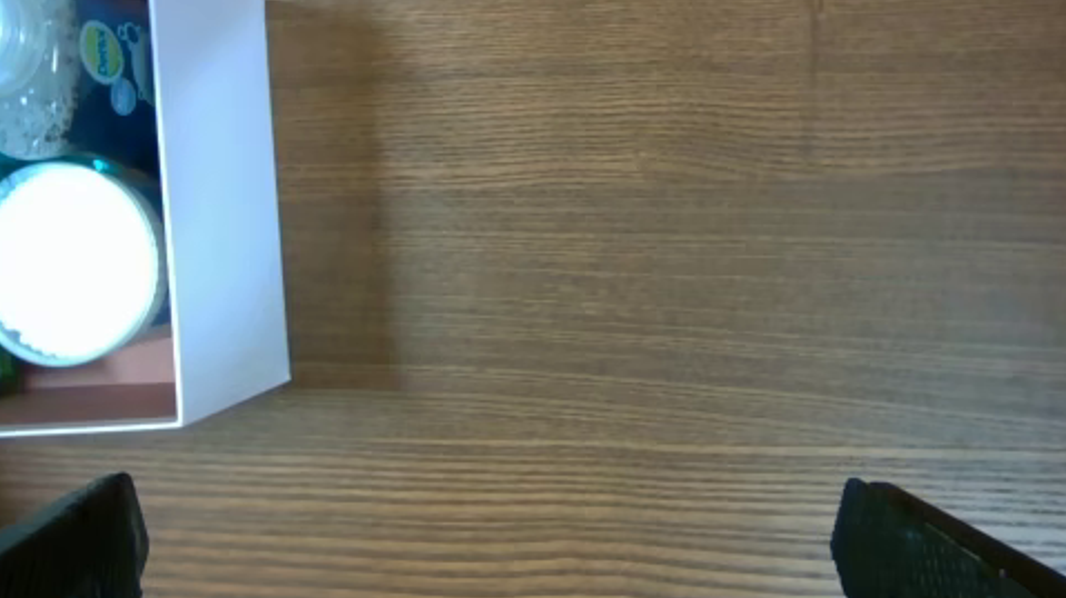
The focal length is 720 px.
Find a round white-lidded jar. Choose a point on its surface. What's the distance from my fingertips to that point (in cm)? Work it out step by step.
Where the fingertips would meet: pixel (505, 511), depth ≈ 9.5 cm
Round white-lidded jar: pixel (65, 272), depth ≈ 28.4 cm
Ahead = object depth - fingertip depth = 28.4 - 9.5 = 18.9 cm
Right of the fingertips ≈ -17.4 cm
Down from the fingertips ≈ -2.5 cm
Total distance = √(ahead² + right² + down²) = √(18.9² + (-17.4)² + (-2.5)²) = 25.8 cm
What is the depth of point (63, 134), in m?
0.268
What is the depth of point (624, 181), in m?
0.331
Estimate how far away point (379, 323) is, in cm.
34.8
